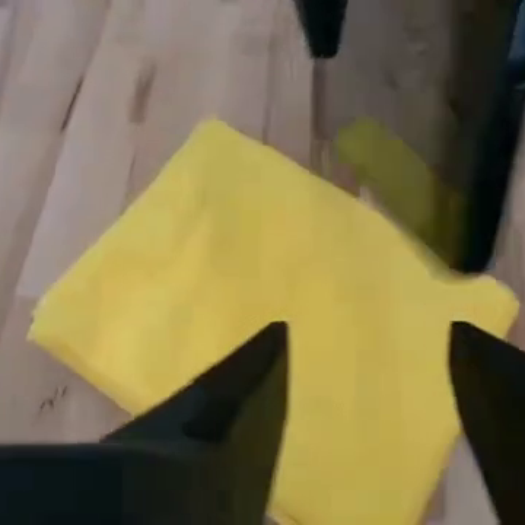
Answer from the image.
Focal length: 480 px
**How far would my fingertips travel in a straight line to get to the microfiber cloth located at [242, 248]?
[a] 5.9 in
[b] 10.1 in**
[a] 5.9 in

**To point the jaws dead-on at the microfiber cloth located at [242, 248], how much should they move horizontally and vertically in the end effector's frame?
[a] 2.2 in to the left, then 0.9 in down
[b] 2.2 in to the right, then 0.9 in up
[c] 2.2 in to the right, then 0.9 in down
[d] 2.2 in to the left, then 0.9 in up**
[a] 2.2 in to the left, then 0.9 in down

